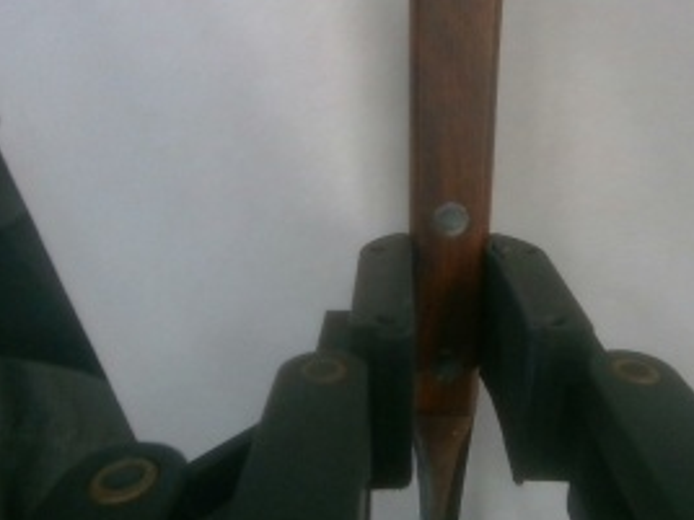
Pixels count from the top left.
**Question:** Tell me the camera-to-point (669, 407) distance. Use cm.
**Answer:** around 6.0 cm

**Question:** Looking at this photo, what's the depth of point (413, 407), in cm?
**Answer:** around 7.5 cm

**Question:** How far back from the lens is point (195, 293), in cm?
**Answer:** around 13.6 cm

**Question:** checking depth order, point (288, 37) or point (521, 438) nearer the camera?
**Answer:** point (521, 438)

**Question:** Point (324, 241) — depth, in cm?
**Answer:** around 13.1 cm

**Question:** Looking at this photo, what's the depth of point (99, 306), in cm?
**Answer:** around 13.9 cm

